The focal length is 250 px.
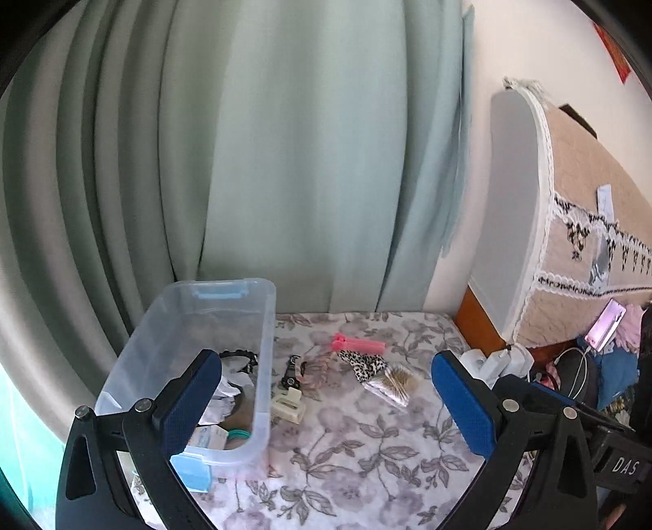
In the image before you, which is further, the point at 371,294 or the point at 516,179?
the point at 371,294

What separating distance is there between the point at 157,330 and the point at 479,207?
663 mm

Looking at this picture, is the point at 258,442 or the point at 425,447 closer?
the point at 258,442

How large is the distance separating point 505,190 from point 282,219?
44.0cm

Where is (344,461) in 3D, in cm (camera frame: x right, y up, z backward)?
(2.7, -26.9, -29.6)

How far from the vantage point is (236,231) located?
1.417ft

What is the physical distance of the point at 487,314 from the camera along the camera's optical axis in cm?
44.7

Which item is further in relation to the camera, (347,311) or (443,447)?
(347,311)

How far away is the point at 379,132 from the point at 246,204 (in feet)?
0.846

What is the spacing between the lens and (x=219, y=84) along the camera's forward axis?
306 millimetres

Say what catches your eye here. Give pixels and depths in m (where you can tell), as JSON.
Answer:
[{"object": "bin", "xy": [261, 347]}, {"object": "cloth", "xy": [367, 440], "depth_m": 0.325}, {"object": "pink clip", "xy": [359, 345]}, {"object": "curtain", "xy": [285, 163], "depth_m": 0.380}]

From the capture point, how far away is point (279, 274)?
0.495 meters

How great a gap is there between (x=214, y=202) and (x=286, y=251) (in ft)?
0.539

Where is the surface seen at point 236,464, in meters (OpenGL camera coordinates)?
(-0.078, -0.163, -0.163)

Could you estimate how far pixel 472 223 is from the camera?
471 millimetres

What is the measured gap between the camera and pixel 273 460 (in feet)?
0.963

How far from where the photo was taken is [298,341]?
1.714ft

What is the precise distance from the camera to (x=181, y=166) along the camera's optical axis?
14.34 inches
